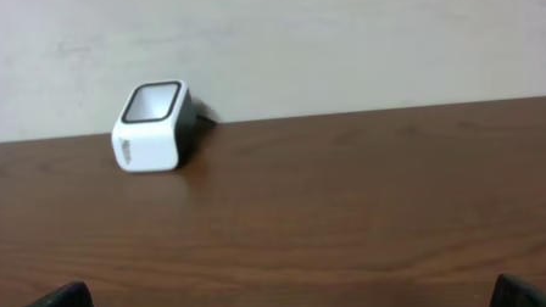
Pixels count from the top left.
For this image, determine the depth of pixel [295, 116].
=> About 612 mm from the camera.
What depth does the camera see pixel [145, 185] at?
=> About 495 mm.
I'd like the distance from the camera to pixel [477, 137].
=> The camera is 475 mm from pixel [477, 137].
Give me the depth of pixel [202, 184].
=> I'd estimate 477 mm.
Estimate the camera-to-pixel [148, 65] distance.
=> Depth: 606 mm.
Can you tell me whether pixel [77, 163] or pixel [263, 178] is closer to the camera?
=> The nearer one is pixel [263, 178].
